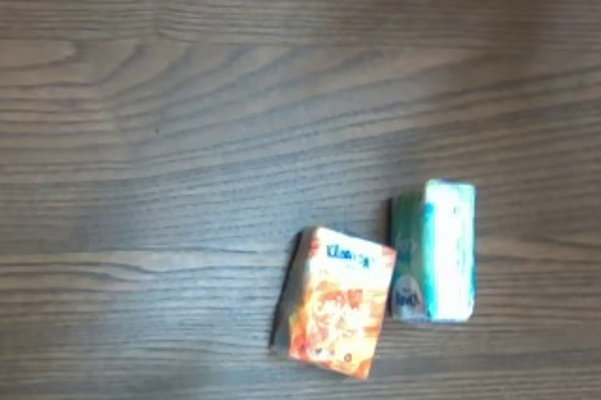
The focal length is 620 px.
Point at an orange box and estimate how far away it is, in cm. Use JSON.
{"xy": [339, 282], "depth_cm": 33.6}
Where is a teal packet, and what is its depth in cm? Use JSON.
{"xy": [435, 212], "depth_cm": 32.4}
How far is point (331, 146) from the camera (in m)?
0.370
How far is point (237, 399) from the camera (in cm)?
35.1
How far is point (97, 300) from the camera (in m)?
0.344
